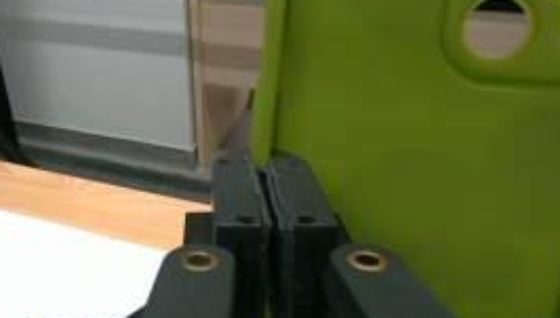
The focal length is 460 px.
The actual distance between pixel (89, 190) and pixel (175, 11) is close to 993mm.
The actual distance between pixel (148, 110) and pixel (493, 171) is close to 1516mm.
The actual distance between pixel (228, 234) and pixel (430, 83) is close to 60mm.
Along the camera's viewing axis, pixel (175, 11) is 1335mm out.
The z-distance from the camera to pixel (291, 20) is 102mm.
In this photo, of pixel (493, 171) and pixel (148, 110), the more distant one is pixel (148, 110).
